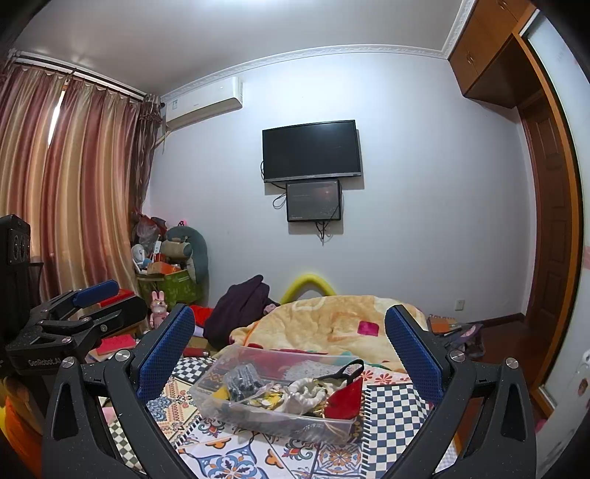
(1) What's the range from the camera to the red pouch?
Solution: 0.28 m
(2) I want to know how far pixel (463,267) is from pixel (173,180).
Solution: 2.75 m
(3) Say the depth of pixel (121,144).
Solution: 1.58 m
